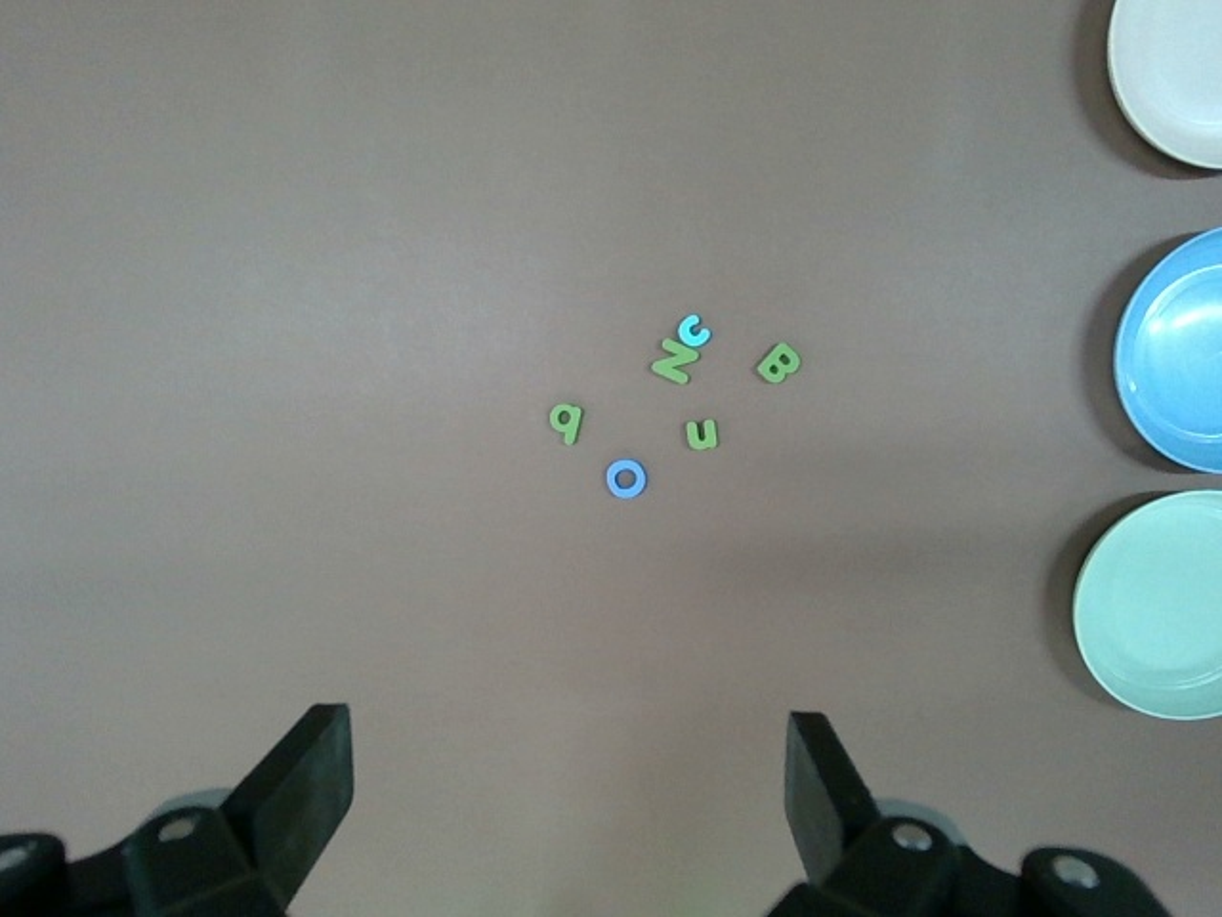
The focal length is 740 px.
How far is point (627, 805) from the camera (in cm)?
67.2
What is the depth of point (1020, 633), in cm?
64.2
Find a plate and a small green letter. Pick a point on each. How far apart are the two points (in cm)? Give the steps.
Plate: pixel (1148, 597), depth ≈ 63.1 cm
Small green letter: pixel (566, 415), depth ≈ 62.7 cm
Gap across the image ≈ 52.4 cm
Depth gap = 63.1 - 62.7 = 0.4 cm
Straight-line distance = sqrt(gap across the image^2 + depth gap^2) = sqrt(52.4^2 + 0.4^2) = 52.4 cm
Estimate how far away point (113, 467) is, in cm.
64.4
